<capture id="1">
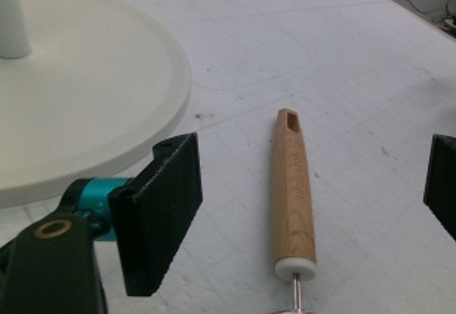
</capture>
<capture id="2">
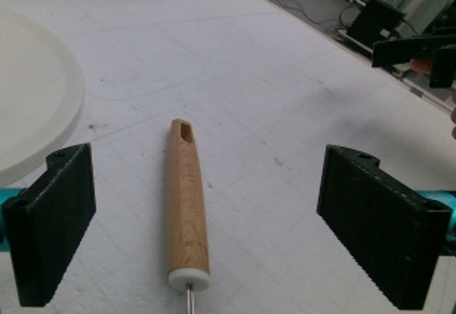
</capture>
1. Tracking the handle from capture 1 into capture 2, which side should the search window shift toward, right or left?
left
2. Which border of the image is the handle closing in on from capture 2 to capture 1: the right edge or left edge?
right edge
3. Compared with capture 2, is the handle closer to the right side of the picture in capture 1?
yes
